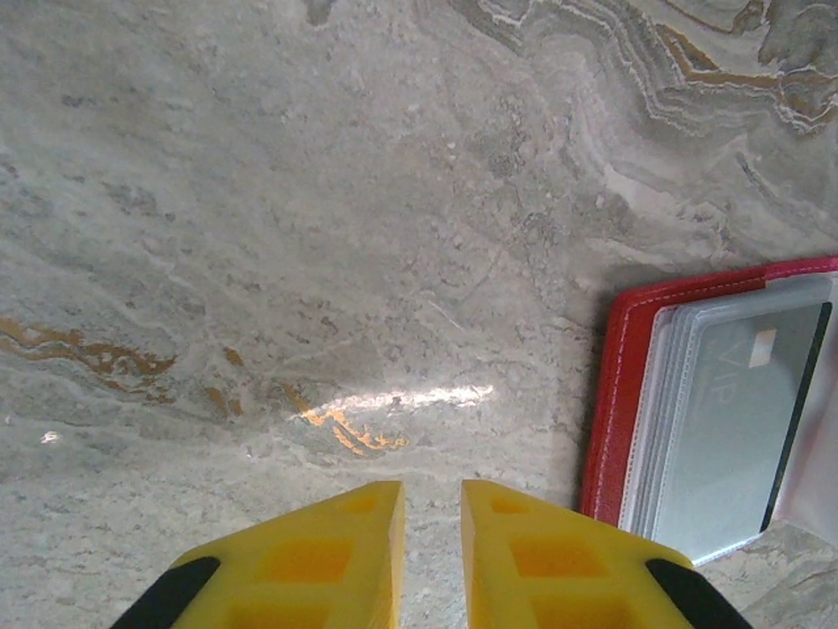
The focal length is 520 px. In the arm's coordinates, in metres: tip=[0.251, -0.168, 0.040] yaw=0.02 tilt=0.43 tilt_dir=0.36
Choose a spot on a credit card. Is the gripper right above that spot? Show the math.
Credit card: at (746, 419)
Spot straight below the gripper: (382, 432)
Gap right in the image: about 0.111 m
Gap up in the image: about -0.015 m (measured parallel to the ground, though from here the point appears above the landing spot)
Image right, in the arm's axes = (cos(yaw), sin(yaw)) = (cos(0.02), sin(0.02)) = (1.000, 0.020)
Image up, in the arm's axes = (-sin(yaw), cos(yaw)) = (-0.020, 1.000)
Move = gap right * image right + gap up * image up = 0.111 * (1.000, 0.020) + (-0.015) * (-0.020, 1.000) = (0.111, -0.013) m
New position = tip + move = (0.251, -0.168) + (0.111, -0.013) = (0.362, -0.181) m
Distance to move = sqrt(0.111^2 + (-0.013)^2) = 0.112 m
Lined up (within 0.02 m)? 0.112 >= 0.02, so no
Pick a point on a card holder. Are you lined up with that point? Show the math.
Card holder: at (616, 395)
Spot straight below the gripper: (382, 432)
Gap right in the image: about 0.062 m
Gap up in the image: about 0.001 m
Image right, in the arm's axes = (cos(yaw), sin(yaw)) = (cos(0.02), sin(0.02)) = (1.000, 0.020)
Image up, in the arm's axes = (-sin(yaw), cos(yaw)) = (-0.020, 1.000)
Move = gap right * image right + gap up * image up = 0.062 * (1.000, 0.020) + 0.001 * (-0.020, 1.000) = (0.062, 0.002) m
New position = tip + move = (0.251, -0.168) + (0.062, 0.002) = (0.313, -0.166) m
Distance to move = sqrt(0.062^2 + 0.002^2) = 0.062 m
Lined up (within 0.02 m)? 0.062 >= 0.02, so no
